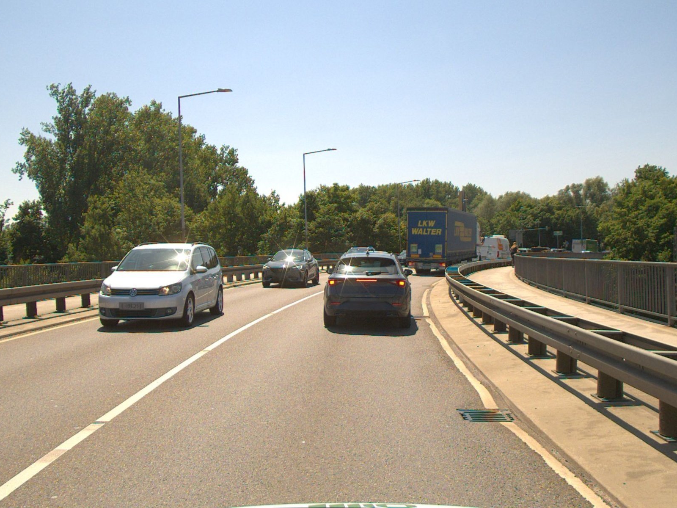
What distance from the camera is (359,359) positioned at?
9551 millimetres

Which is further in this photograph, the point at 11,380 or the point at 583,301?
the point at 583,301

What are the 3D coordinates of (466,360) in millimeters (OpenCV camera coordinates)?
(1728, 1375, 9299)

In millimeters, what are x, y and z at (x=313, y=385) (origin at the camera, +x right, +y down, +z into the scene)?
(-279, 1417, 7710)

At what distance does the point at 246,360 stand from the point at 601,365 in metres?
4.95

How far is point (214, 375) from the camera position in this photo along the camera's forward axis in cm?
824

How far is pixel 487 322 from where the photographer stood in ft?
42.6

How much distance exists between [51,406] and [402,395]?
140 inches

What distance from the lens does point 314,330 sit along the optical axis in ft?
42.1

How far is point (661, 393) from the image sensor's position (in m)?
4.84

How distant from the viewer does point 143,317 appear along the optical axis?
1335 centimetres

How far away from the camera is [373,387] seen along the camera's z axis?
7640 millimetres

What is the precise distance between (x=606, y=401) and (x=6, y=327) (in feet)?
35.0

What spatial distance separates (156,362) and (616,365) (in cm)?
599

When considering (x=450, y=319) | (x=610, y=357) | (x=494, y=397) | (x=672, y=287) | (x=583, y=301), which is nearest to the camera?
(x=610, y=357)

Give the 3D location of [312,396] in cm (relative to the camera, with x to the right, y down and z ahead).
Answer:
(-27, 141, 712)

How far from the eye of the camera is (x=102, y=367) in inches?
349

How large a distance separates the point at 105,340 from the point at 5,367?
2.62 m

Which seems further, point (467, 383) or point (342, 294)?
point (342, 294)

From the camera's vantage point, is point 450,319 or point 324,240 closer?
point 450,319

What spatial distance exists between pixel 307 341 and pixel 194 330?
106 inches

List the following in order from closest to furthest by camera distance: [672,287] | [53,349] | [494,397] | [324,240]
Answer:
[494,397] < [53,349] < [672,287] < [324,240]

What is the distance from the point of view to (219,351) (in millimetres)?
10302
